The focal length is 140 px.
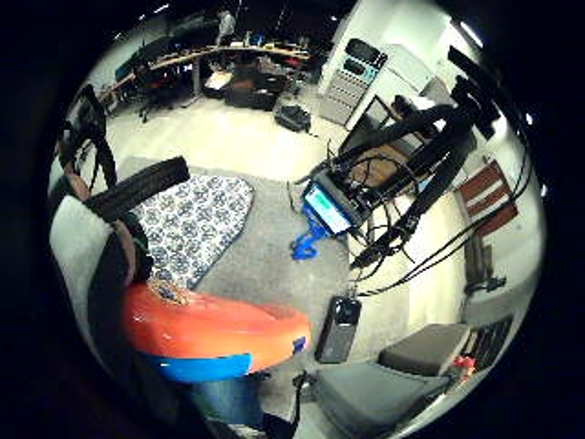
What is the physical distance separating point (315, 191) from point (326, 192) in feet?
0.099

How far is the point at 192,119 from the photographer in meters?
1.147

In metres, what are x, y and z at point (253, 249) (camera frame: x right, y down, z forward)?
(-0.090, 0.079, 0.273)

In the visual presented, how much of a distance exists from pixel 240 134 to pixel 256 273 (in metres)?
1.319

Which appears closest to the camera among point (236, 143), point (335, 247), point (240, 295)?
point (240, 295)

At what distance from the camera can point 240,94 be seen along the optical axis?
3.836 feet

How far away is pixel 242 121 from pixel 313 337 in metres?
1.703

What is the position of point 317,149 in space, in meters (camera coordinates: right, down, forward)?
(0.194, -0.598, 1.243)

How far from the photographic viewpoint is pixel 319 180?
10.19 inches

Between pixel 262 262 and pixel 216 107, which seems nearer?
pixel 262 262

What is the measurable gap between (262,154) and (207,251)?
101.2cm

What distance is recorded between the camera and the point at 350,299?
0.792 feet

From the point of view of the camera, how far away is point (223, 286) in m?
0.228

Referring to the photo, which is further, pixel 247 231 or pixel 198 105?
pixel 198 105

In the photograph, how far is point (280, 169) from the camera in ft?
3.423

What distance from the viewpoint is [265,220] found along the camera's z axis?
0.307 metres

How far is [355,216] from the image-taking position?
0.239m

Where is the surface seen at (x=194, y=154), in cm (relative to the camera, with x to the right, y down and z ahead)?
(-87.5, -48.9, 95.5)

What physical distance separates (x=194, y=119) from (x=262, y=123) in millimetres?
830

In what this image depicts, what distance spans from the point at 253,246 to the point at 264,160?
0.931m

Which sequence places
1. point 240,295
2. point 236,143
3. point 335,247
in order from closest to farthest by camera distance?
point 240,295
point 335,247
point 236,143

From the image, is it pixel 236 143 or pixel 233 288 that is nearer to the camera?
pixel 233 288

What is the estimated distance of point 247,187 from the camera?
11.85 inches
